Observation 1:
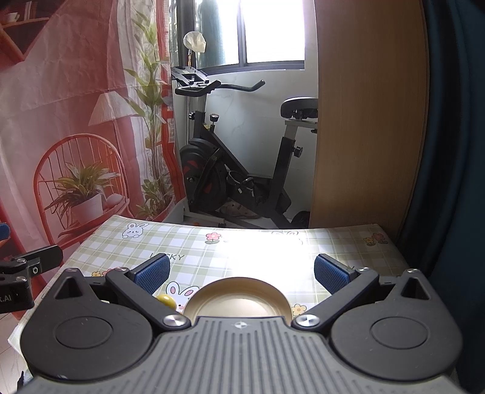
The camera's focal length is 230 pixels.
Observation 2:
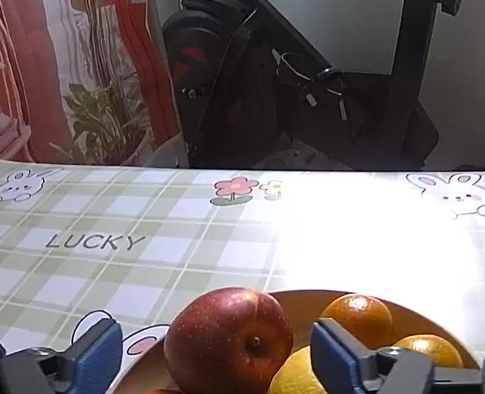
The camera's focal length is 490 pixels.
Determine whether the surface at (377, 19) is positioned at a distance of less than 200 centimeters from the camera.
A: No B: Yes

B

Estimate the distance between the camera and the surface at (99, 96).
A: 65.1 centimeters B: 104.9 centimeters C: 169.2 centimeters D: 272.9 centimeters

B

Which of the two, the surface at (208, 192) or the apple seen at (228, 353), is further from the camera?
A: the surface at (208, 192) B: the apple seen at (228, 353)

A

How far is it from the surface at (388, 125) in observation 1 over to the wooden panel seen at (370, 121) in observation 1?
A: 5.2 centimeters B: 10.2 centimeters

A

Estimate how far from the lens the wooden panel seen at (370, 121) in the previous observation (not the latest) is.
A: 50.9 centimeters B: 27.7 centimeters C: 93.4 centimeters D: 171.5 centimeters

A

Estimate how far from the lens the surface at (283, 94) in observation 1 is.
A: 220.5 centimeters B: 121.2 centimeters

B

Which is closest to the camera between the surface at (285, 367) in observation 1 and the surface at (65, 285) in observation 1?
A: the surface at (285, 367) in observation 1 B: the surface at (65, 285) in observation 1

A

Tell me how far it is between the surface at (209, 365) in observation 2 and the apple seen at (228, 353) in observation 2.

1.1 centimeters.

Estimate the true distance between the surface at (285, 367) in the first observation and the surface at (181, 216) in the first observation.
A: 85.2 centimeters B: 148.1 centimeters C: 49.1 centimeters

B

